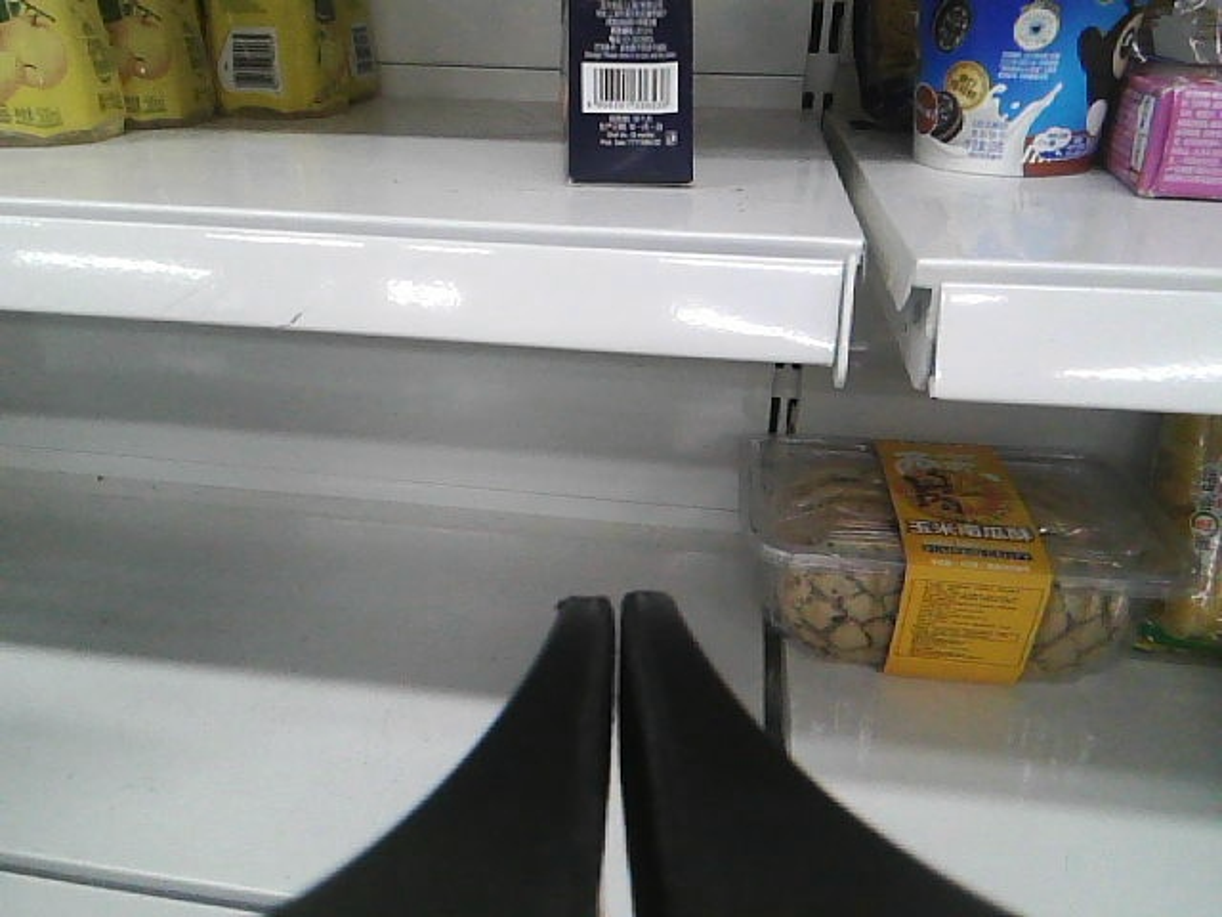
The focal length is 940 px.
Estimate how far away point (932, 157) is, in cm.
36.6
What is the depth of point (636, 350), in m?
0.265
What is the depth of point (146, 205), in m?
0.289
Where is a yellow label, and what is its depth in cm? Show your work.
Position in the image: (978, 577)
Edges: (908, 563), (1049, 559)
Size in the image = √((1049 - 908)² + (563 - 559)²) = 141 px
True size ≈ 7.3 cm
Distance from the camera = focal length × true size / size in the image = 940 × 7.3 / 141 = 48.7 cm
